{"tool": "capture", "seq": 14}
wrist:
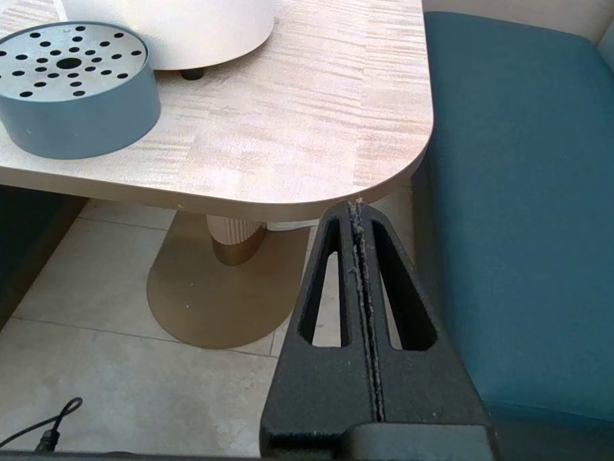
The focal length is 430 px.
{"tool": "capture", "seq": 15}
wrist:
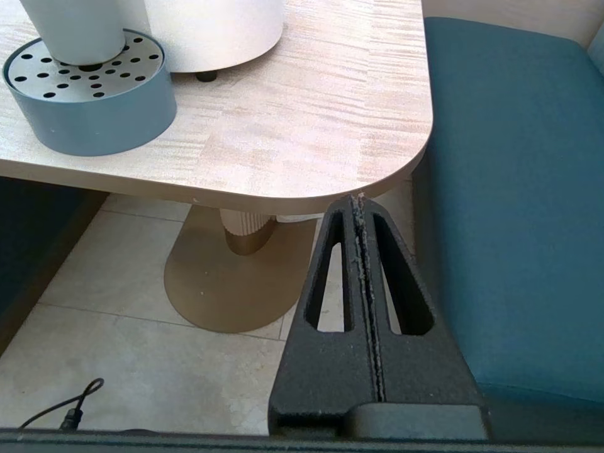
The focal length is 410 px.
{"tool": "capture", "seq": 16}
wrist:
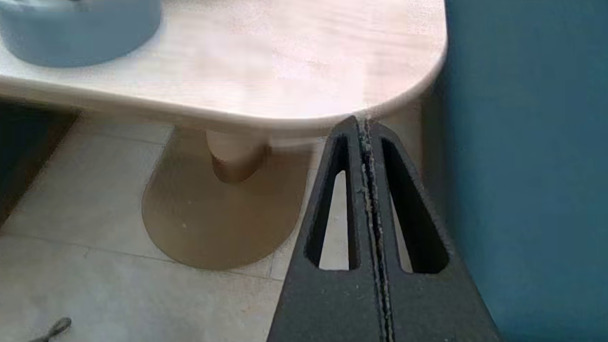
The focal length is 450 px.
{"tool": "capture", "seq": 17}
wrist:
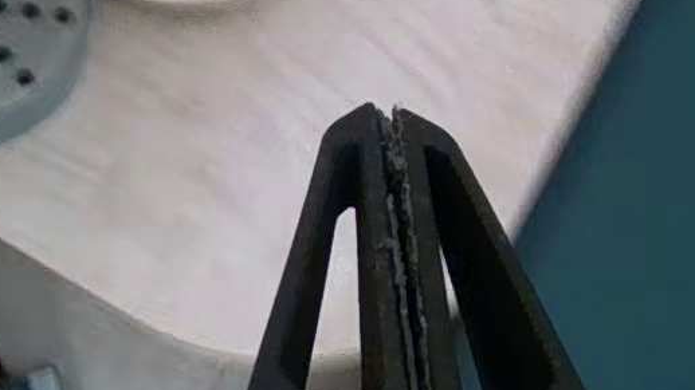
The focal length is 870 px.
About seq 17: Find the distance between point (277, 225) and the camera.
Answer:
451 mm.
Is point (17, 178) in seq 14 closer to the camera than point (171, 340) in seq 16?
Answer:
Yep.
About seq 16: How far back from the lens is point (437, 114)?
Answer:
898 mm.
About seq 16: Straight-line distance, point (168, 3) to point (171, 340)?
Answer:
762 mm.
